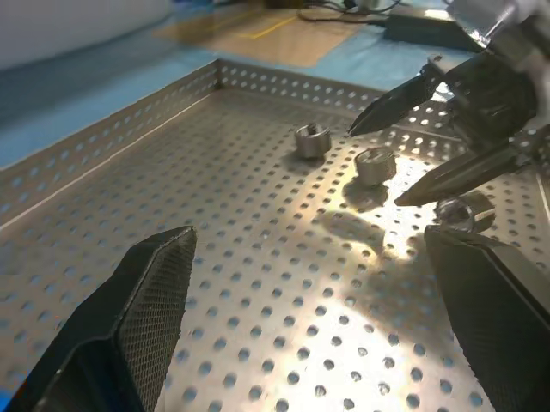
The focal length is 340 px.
How far away does the rollers at 375,163 sit from the point where this was shot, in centimetres? Just the number.
28.7
Can you tell if point 180,240 is closer to the camera than point 413,260? Return a boolean.
true
quick q: point 257,356 farther from cam than point 263,157? Return a boolean.
false
